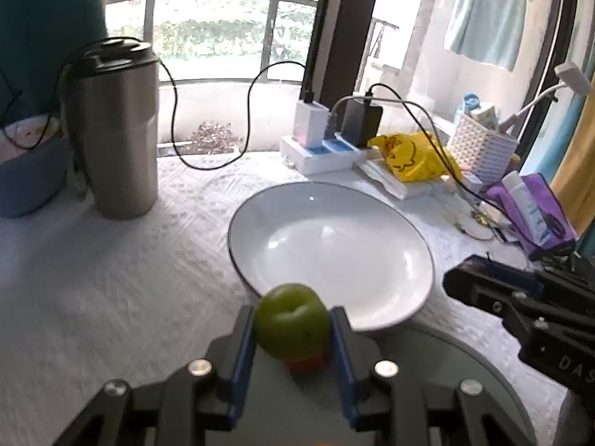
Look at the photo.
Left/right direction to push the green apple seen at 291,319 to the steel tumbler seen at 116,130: left.
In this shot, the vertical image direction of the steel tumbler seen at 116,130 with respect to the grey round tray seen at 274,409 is up.
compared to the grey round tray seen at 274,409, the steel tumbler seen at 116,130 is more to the left in this shot.
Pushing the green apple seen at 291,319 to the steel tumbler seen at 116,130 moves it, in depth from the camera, farther
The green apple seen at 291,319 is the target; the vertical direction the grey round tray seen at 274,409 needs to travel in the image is up.
